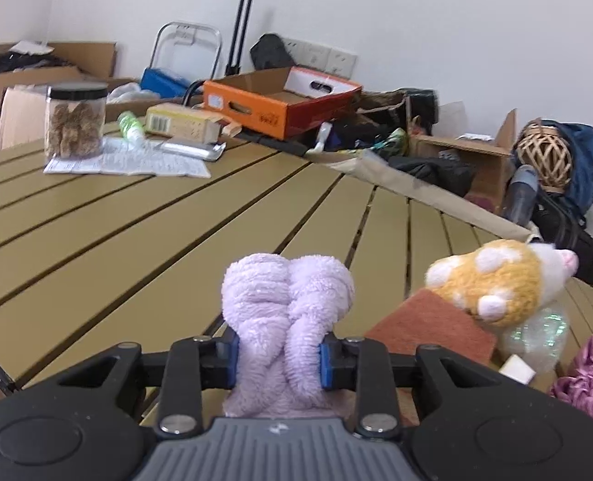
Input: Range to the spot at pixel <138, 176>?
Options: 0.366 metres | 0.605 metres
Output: 0.366 metres
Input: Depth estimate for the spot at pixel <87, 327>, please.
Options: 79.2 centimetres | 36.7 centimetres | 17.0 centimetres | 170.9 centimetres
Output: 17.0 centimetres
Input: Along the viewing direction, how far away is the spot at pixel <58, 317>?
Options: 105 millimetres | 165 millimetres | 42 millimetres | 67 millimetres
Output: 165 millimetres
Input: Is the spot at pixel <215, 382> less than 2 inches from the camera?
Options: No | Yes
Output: No
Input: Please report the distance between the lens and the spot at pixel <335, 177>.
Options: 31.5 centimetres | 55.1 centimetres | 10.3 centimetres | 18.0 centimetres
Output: 55.1 centimetres
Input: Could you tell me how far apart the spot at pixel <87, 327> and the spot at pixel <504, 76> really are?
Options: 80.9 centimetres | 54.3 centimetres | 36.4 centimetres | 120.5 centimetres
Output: 120.5 centimetres
